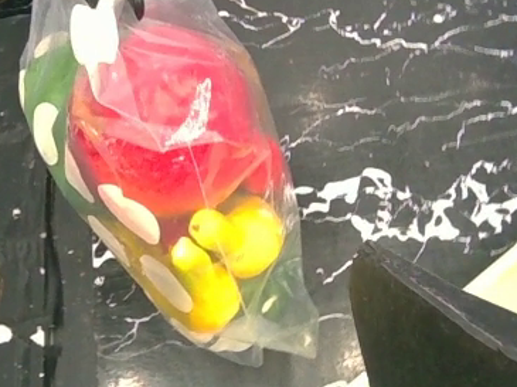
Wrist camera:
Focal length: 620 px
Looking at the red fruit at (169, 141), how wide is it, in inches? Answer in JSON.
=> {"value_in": 2.7}
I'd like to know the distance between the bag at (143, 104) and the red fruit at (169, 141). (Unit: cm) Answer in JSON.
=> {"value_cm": 1.5}
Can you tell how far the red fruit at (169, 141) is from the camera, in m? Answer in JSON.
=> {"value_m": 0.207}
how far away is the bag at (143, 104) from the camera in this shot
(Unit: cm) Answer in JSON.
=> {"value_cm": 20.6}
